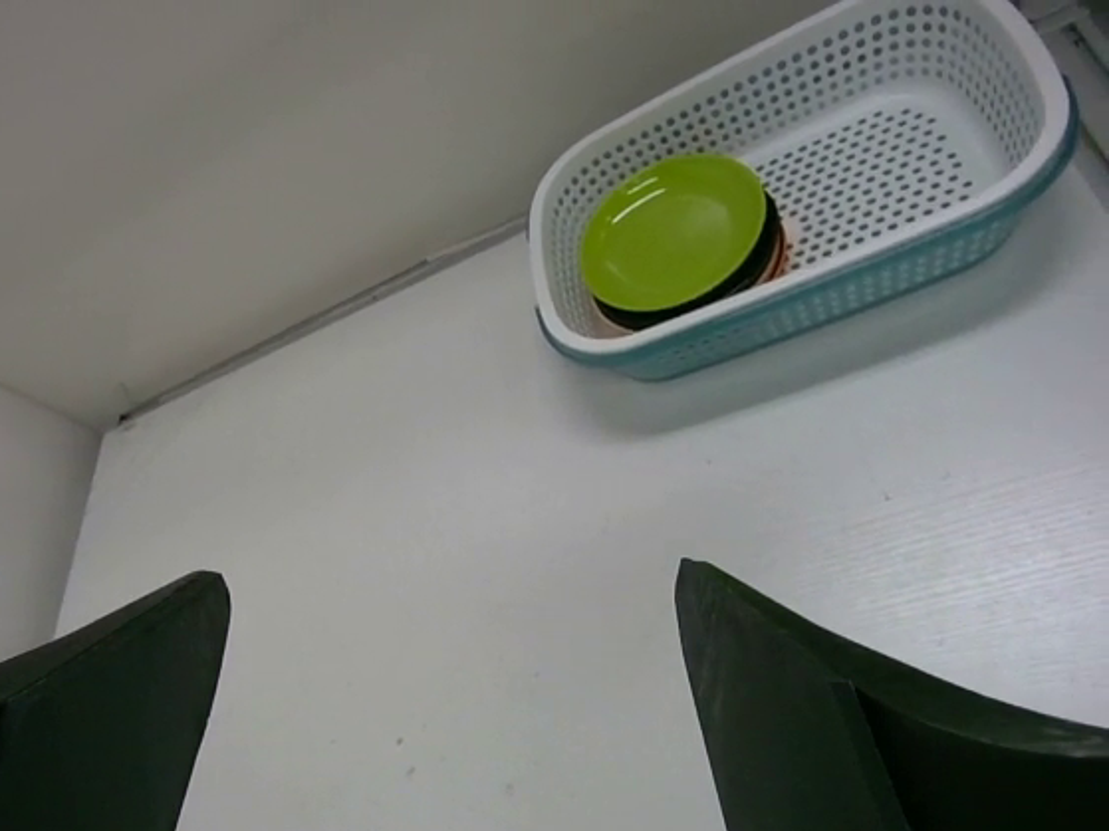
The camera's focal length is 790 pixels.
Query: For my lab report, what is the width of the lime green plate at pixel <679, 227>? Measure in inches. Answer in JSON.
Result: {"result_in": 5.7}
